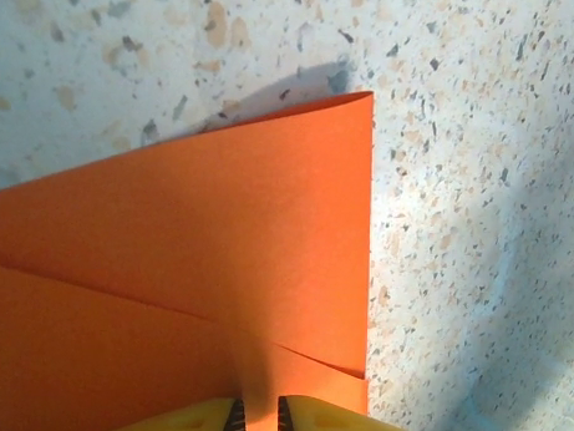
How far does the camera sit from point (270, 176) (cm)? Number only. 7.6
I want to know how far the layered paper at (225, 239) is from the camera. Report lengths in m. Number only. 0.074
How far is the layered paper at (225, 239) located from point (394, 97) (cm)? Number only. 4.5
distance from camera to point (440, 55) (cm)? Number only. 10.1
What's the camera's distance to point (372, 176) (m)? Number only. 0.098
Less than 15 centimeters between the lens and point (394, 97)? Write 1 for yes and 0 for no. 1
